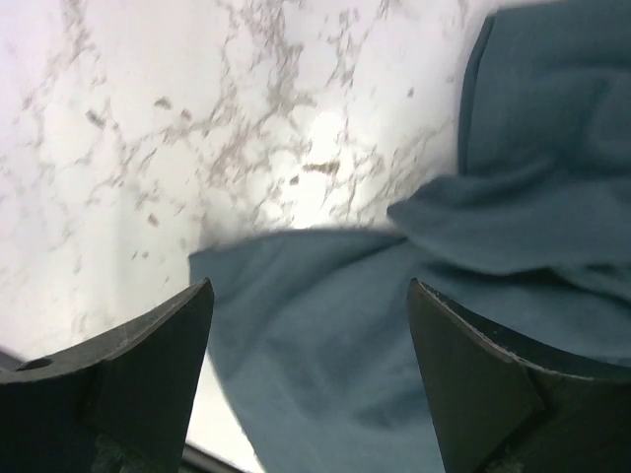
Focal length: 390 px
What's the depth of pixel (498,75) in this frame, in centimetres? About 20.1 cm.
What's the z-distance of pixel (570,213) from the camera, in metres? About 0.182 m.
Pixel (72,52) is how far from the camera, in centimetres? About 28.6 cm.
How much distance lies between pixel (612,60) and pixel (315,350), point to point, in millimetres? About 233 mm.
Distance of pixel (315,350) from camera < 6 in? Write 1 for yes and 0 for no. 0
